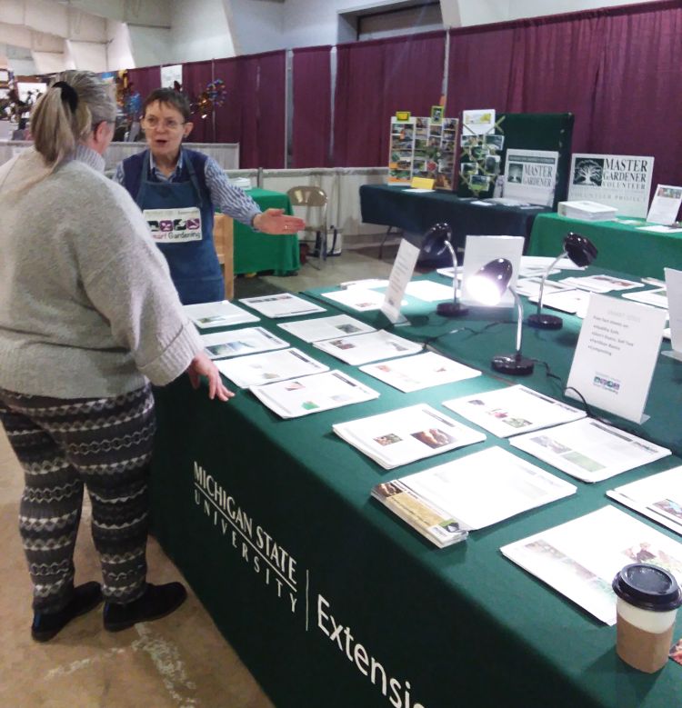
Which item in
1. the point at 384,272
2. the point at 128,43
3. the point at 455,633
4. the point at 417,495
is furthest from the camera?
the point at 128,43

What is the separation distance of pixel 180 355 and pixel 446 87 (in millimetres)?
5925

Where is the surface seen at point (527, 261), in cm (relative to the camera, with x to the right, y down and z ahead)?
(85, -42, 297)

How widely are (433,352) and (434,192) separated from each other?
4090mm

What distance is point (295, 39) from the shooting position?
9.05 metres

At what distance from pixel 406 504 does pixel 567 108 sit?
5357mm

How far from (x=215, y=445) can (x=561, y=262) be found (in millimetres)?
2128

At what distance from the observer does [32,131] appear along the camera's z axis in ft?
4.11

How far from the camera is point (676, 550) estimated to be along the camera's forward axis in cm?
96

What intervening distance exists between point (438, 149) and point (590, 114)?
49.0 inches

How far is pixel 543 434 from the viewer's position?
1310mm

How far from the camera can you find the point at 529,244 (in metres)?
4.38

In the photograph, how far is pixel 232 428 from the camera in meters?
1.44

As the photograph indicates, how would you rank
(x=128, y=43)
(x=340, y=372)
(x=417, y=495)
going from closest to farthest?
(x=417, y=495), (x=340, y=372), (x=128, y=43)

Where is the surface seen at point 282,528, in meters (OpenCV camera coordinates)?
(-0.12, 0.34, 1.29)

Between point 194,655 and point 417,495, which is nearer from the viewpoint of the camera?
point 417,495

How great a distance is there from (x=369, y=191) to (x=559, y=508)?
17.5 ft

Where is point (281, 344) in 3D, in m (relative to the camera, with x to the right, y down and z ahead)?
(-0.17, -0.03, 1.84)

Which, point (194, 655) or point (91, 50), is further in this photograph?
point (91, 50)

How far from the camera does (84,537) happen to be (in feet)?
7.15

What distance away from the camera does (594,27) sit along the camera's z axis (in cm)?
516

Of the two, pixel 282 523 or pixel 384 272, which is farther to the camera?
pixel 384 272

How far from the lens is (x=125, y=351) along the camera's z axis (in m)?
1.42
